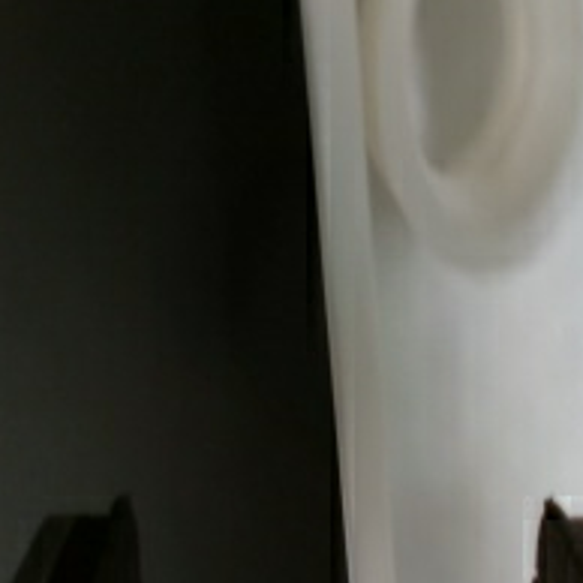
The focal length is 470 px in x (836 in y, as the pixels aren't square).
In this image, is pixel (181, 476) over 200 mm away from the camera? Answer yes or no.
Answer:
No
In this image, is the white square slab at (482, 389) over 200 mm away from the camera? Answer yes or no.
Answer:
No
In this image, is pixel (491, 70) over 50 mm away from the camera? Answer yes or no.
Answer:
Yes
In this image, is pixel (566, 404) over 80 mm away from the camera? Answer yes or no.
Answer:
Yes
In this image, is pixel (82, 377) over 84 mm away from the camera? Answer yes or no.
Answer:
Yes
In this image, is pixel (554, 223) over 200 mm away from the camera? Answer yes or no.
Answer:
No
